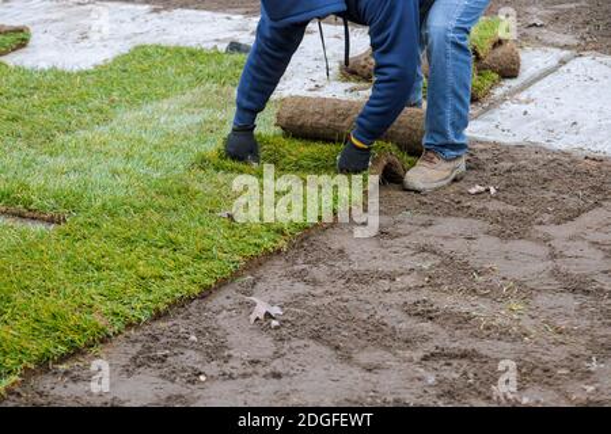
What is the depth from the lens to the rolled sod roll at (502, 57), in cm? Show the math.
Edges: (477, 62), (521, 62)
True span across the view: about 27.6 cm
Span in pixels = 521 - 477 = 44 px
Focal length: about 2170 px
Depth = focal length * true span / span in pixels = 2170 * 27.6 / 44 = 1361.2 cm
